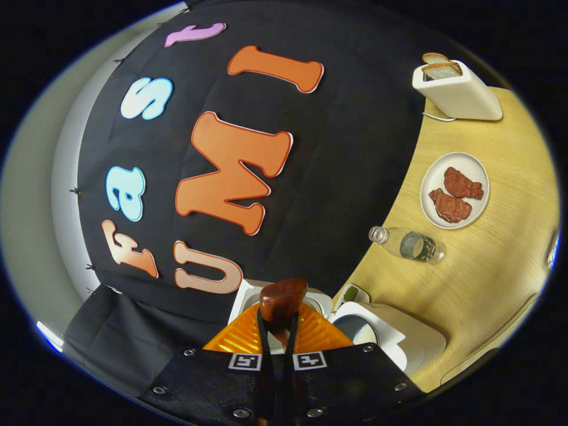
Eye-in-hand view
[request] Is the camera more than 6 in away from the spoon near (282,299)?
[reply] Nope
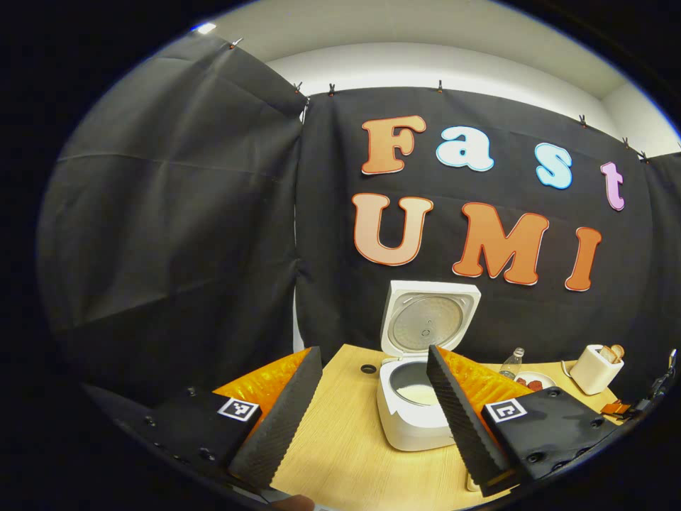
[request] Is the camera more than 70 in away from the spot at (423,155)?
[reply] Nope
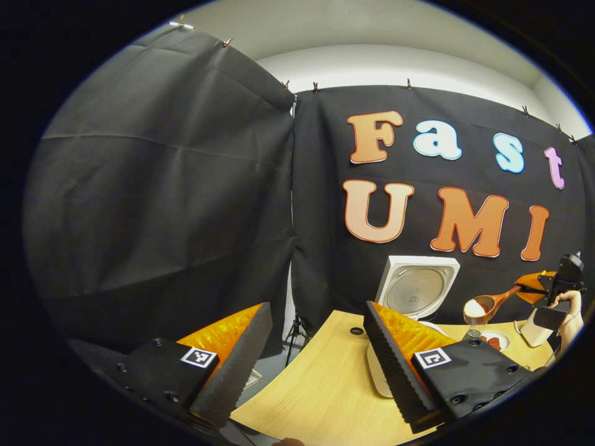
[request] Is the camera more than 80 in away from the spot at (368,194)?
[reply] Nope
